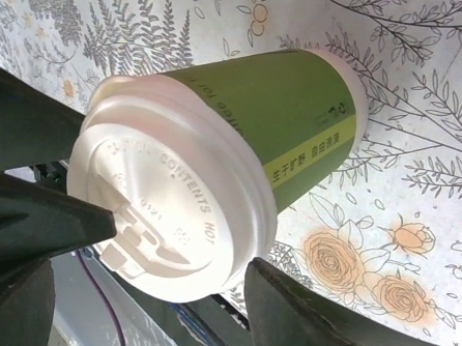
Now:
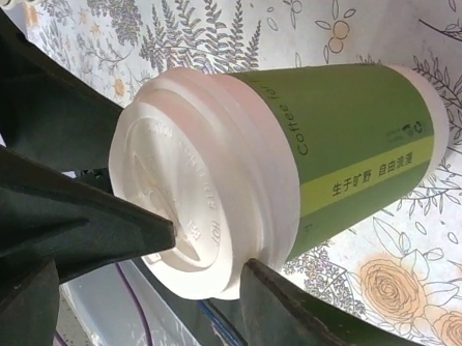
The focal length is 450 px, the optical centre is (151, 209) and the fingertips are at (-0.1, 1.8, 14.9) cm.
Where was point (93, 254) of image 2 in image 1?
[36, 248]
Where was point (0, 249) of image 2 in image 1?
out of view
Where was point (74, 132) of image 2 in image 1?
[15, 128]
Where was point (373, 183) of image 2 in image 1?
[307, 165]
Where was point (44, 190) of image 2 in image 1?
out of view
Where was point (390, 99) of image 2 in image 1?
[314, 86]
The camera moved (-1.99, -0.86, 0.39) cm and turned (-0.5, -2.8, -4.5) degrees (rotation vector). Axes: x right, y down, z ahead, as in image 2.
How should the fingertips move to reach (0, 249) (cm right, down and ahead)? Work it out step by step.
Same point in image 1: out of view, so can't triangulate
Depth by eye ≈ 15.5 cm
Right of the camera = (x − centre x) × depth ÷ focal length = (0 − 151) × 15.5 ÷ 450 = -5.2 cm
Down from the camera = (y − centre y) × depth ÷ focal length = (249 − 209) × 15.5 ÷ 450 = 1.4 cm
From the fingertips = (right, down, depth) − fingertips = (-5.2, 1.4, 15.5) − (-0.1, 1.8, 14.9) = (-5.1, -0.4, 0.6) cm
Between the fingers? no
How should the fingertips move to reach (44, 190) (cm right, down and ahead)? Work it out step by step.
Same point in image 1: out of view, so can't triangulate
Depth by eye ≈ 14.2 cm
Right of the camera = (x − centre x) × depth ÷ focal length = (44 − 151) × 14.2 ÷ 450 = -3.4 cm
Down from the camera = (y − centre y) × depth ÷ focal length = (190 − 209) × 14.2 ÷ 450 = -0.6 cm
From the fingertips = (right, down, depth) − fingertips = (-3.4, -0.6, 14.2) − (-0.1, 1.8, 14.9) = (-3.3, -2.4, -0.7) cm
Between the fingers? no
